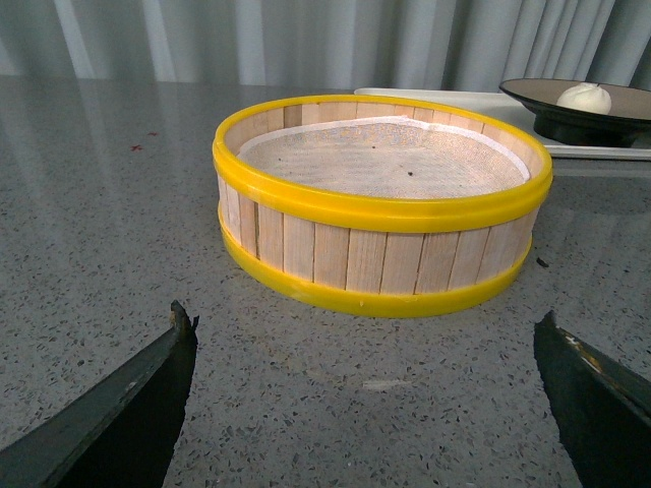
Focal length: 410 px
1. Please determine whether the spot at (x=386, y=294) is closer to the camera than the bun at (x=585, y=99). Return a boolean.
True
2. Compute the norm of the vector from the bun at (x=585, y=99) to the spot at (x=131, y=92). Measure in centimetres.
My estimate is 63.6 centimetres.
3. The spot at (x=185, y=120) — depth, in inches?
The depth is 20.1 inches.
